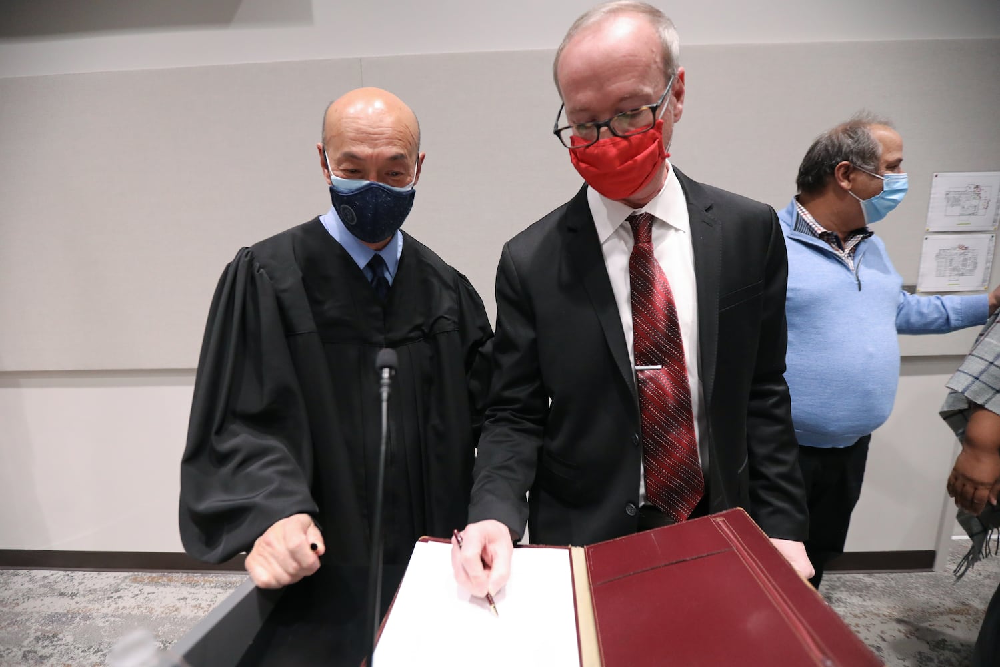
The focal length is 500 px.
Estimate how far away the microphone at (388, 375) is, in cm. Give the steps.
Edges: (391, 348), (386, 397)
Physical span across the view ≈ 6.5 cm
Apparent span = √((391 − 386)² + (397 − 348)²) = 49 px
Depth = focal length × physical span ÷ apparent span = 500 × 6.5 ÷ 49 = 66.3 cm
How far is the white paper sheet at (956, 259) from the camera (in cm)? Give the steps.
Edges: (919, 263), (992, 263)
Physical span across the view ≈ 33.5 cm
Apparent span = 992 − 919 = 73 px
Depth = focal length × physical span ÷ apparent span = 500 × 33.5 ÷ 73 = 229.5 cm
